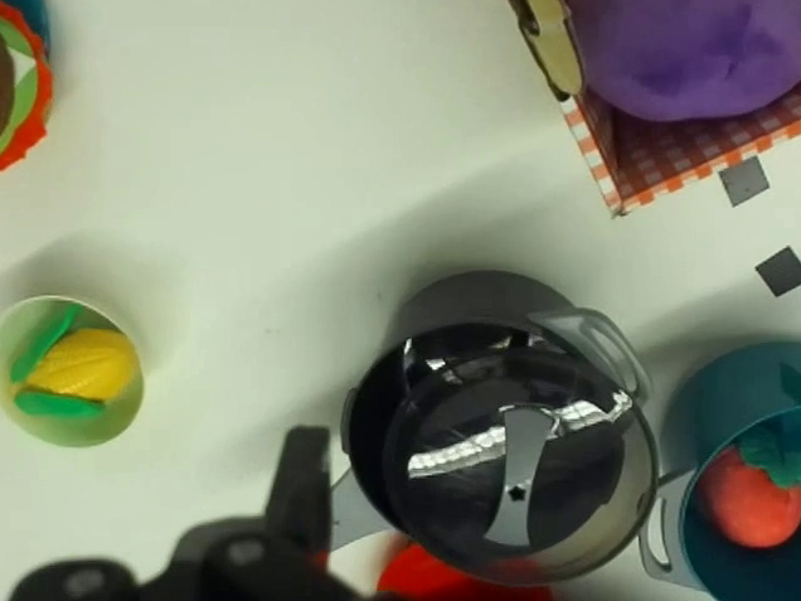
What gripper opening do I need for the lid seen at (518, 460), in meters? Roughly is fine. Format: JSON -> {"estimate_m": 0.11}
What distance separates the grey handle seen at (669, 570) from the camera, in meters? Roughly is fine. Format: JSON -> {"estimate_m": 0.41}
